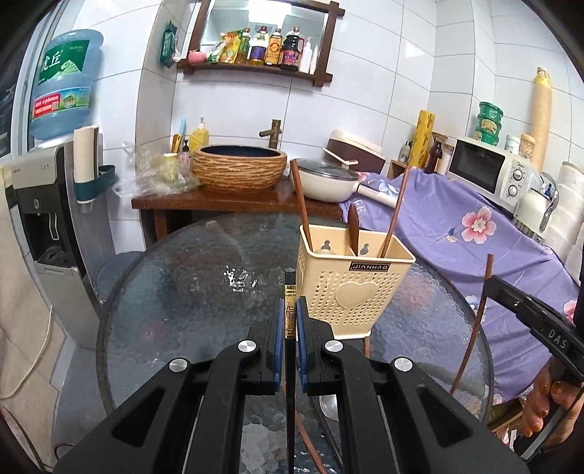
> What's the spatial distance between pixel (x=153, y=304) and pixel (x=398, y=70)?
(A) 2486 millimetres (B) 1566 millimetres (C) 3945 millimetres (D) 6262 millimetres
(B)
> How much distance separates the camera from pixel (x=153, y=304)?
(A) 582 millimetres (B) 313 millimetres
(B)
> Which object, pixel (x=396, y=362) or pixel (x=200, y=253), has more distance to the camera?
(A) pixel (x=200, y=253) (B) pixel (x=396, y=362)
(A)
> Work out which of pixel (x=132, y=300) and pixel (x=398, y=70) is closer to the camera.
(A) pixel (x=132, y=300) (B) pixel (x=398, y=70)
(A)
> How far does pixel (x=374, y=376) lie from the point of view of this shot?
(A) 41 millimetres (B) 66 millimetres
(B)
